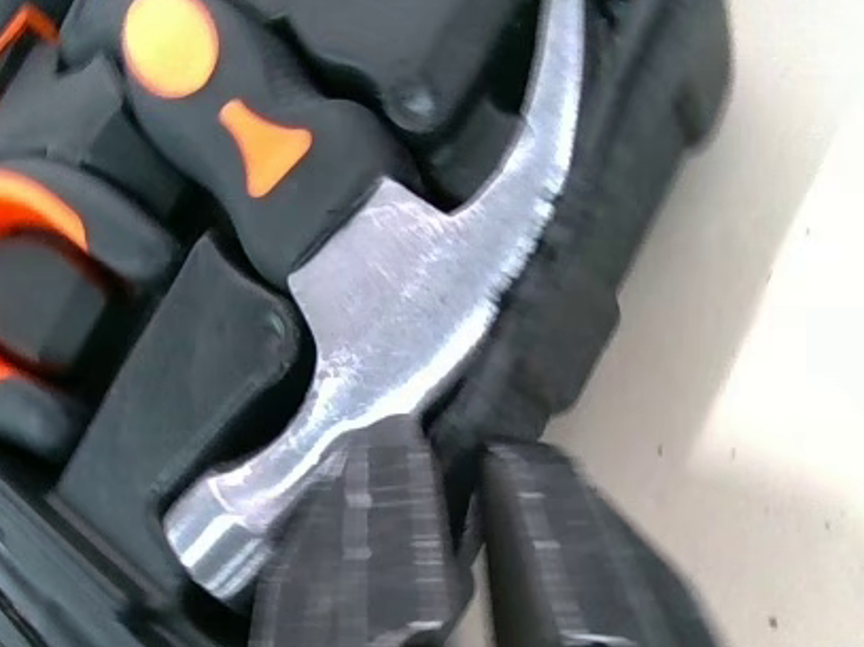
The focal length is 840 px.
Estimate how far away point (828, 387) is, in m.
0.109
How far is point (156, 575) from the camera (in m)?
0.120
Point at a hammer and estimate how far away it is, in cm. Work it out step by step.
Position in the image: (400, 325)
Edge pixels: (181, 561), (583, 68)
Apparent size = √((583 − 181)² + (561 − 68)²) = 636 px
Physical size ≈ 8.4 cm
Depth = focal length × physical size / apparent size = 840 × 8.4 / 636 = 11.1 cm
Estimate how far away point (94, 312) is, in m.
0.153
